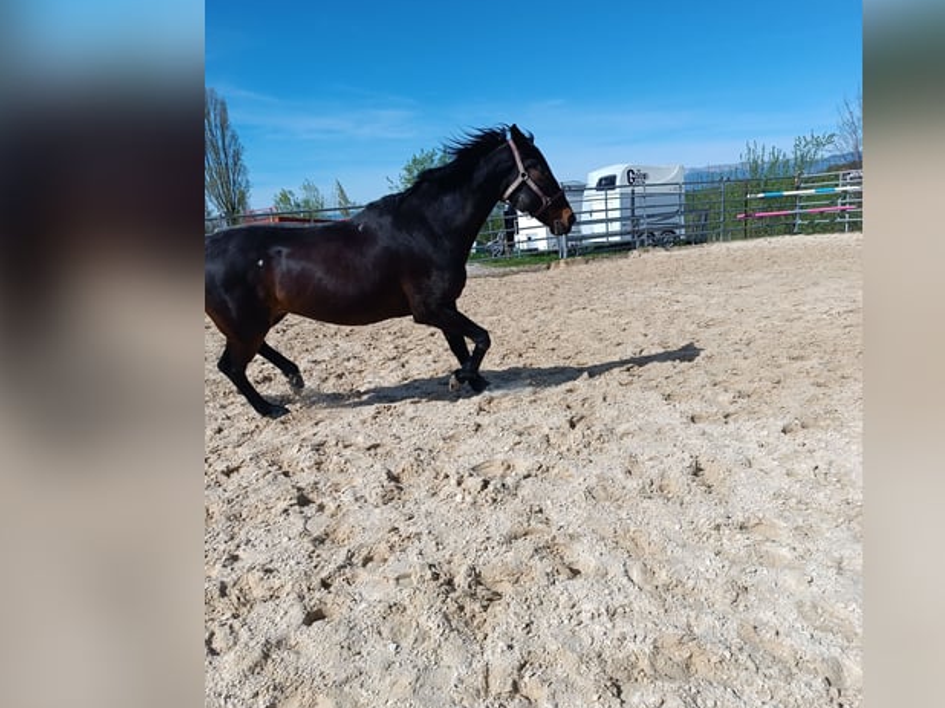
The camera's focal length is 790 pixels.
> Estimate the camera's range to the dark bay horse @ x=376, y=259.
Looks like 4.33m.
